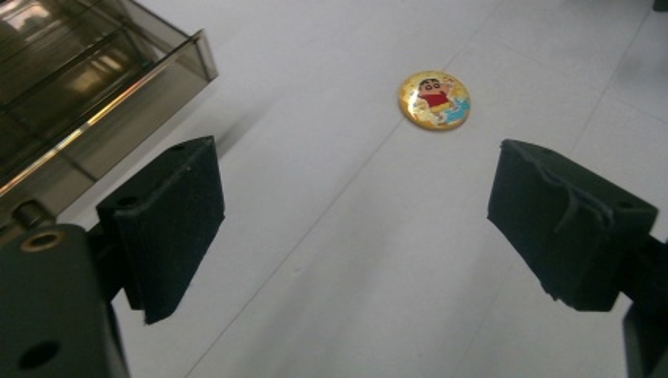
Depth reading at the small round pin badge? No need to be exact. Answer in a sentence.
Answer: Relative to the camera, the small round pin badge sits at a depth of 21 cm.
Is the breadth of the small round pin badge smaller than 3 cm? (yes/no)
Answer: No
